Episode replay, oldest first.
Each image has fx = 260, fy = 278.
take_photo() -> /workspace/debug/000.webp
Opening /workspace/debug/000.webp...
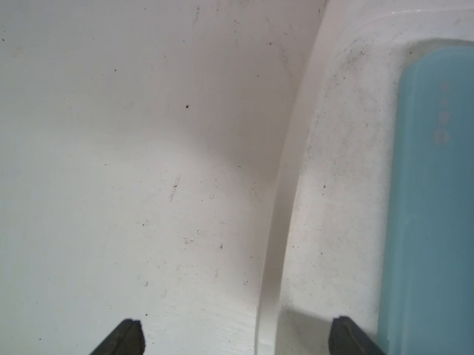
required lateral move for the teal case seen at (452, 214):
right
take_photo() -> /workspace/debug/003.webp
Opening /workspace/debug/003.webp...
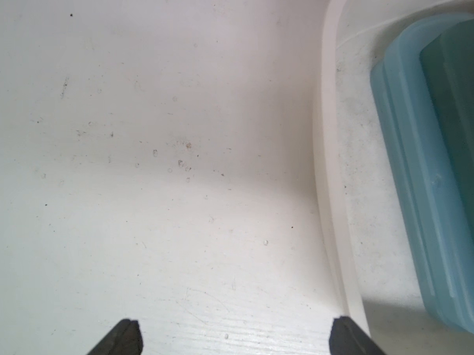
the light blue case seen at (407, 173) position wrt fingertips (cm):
right 13.0, up 0.2, forward 12.1
